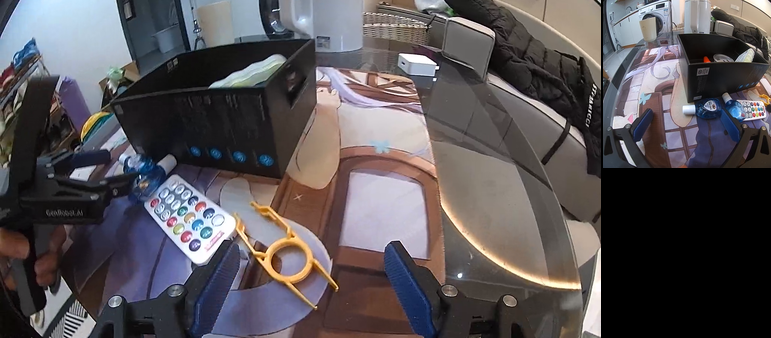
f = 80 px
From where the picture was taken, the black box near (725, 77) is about 9.2 cm away.
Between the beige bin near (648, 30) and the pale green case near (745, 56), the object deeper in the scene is the beige bin.
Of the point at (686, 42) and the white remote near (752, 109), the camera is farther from the point at (686, 42).
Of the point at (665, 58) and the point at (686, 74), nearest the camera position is the point at (686, 74).
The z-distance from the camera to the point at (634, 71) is 17.7 cm.
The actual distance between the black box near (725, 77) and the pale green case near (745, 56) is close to 7.9 cm.
